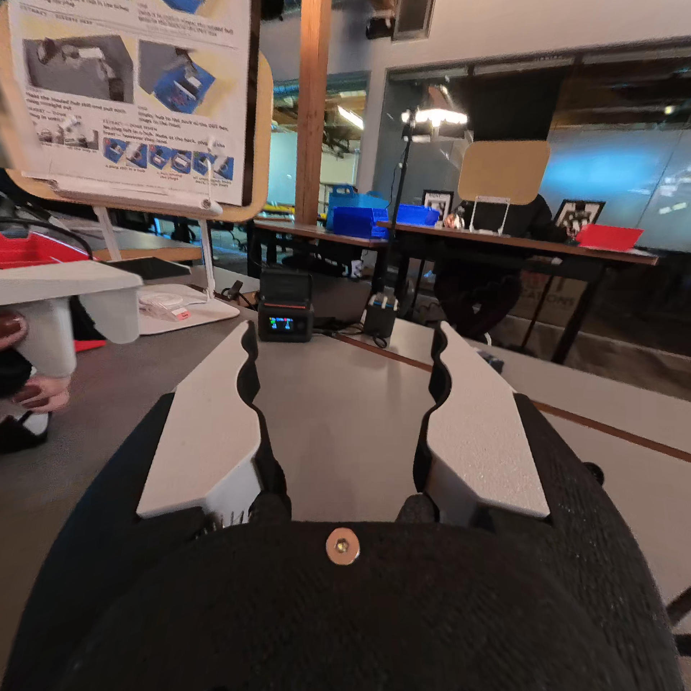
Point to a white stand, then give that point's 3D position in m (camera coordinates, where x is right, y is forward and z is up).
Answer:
(210, 261), at (-0.227, 0.488, 0.142)

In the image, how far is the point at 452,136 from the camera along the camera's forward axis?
55.75 inches

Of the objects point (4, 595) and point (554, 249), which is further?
point (554, 249)

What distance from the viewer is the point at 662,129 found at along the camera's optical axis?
2468 mm

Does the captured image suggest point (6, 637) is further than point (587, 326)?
No

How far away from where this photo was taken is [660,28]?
2270 mm

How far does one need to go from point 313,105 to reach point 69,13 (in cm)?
270.2

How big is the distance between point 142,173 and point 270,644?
52.9cm

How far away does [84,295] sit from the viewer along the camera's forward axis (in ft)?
0.660

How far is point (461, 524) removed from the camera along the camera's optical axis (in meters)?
0.067

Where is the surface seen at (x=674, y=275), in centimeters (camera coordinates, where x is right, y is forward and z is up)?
(307.3, 270.7, 65.4)

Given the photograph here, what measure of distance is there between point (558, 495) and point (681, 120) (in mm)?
4137

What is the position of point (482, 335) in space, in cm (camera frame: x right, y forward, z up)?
(98.8, 208.6, 7.4)

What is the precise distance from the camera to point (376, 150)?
3.609 metres

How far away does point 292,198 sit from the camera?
14.506 feet

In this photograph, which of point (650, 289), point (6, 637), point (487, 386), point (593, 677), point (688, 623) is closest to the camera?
point (593, 677)

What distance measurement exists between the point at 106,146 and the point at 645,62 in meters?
4.113

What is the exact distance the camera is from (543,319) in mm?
3348
